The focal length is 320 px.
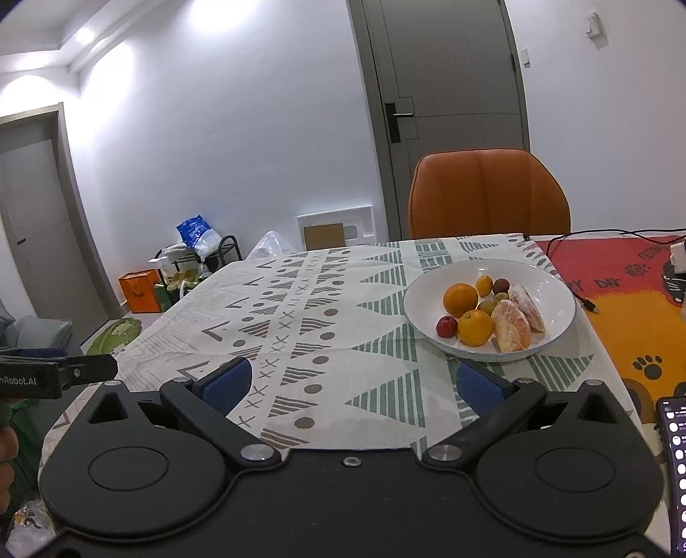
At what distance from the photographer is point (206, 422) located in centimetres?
6.5

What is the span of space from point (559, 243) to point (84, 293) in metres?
3.125

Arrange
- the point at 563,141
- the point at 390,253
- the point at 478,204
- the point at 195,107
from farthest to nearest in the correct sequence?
the point at 195,107, the point at 563,141, the point at 478,204, the point at 390,253

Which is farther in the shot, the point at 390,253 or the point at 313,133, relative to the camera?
the point at 313,133

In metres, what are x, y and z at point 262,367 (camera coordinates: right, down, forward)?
(-0.107, 0.100, 0.363)

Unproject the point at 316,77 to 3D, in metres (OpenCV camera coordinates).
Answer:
(-0.206, -1.162, 1.534)

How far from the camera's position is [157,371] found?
0.370 meters

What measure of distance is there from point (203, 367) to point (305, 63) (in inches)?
69.75

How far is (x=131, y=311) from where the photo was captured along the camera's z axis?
7.838 feet

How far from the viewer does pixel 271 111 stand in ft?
5.437

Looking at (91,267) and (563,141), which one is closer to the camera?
(563,141)

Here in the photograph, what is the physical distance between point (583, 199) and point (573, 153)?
0.205m

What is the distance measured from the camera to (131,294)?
2.260 m

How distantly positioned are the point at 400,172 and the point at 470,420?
1661 millimetres

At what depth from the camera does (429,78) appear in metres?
1.449

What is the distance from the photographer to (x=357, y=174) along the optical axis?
176.6 centimetres

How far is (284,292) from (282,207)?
1.502 metres

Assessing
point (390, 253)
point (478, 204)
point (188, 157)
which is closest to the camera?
point (390, 253)

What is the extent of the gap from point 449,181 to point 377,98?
1046 millimetres

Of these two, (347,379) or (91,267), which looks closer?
(347,379)

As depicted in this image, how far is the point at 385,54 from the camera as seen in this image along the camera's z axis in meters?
1.422

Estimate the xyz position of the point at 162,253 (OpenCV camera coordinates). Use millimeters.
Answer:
(-1331, -211, 1950)

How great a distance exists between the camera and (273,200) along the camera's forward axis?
6.250 ft
